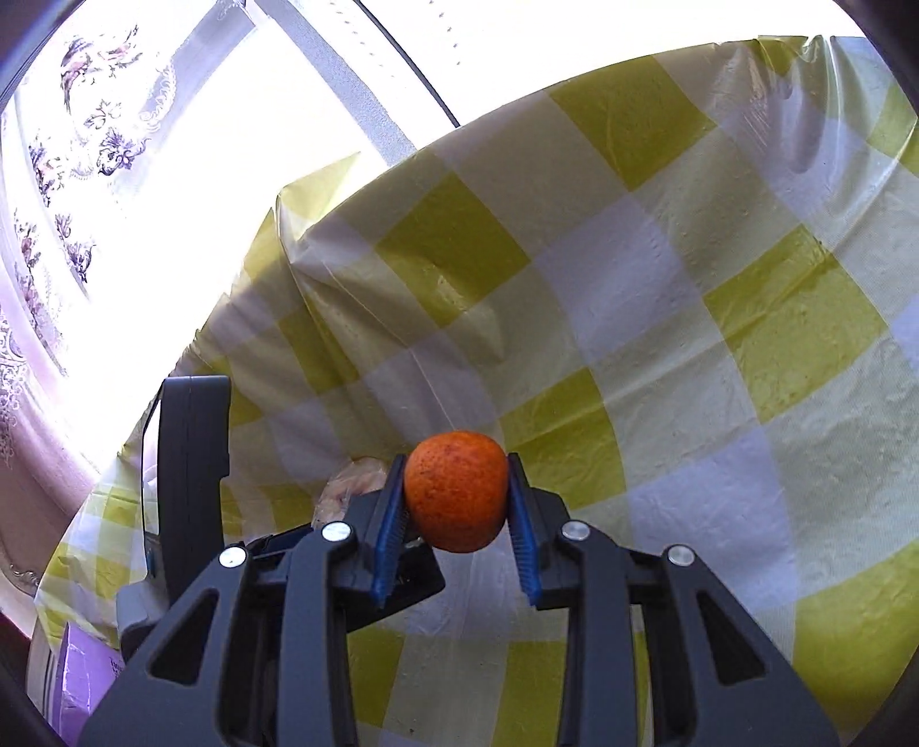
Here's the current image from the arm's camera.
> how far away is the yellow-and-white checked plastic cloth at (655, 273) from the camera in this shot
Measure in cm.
12.1cm
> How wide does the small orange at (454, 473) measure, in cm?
3.0cm
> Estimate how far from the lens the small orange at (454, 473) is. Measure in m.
0.097m
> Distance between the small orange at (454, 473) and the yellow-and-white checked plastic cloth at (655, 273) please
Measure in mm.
108mm
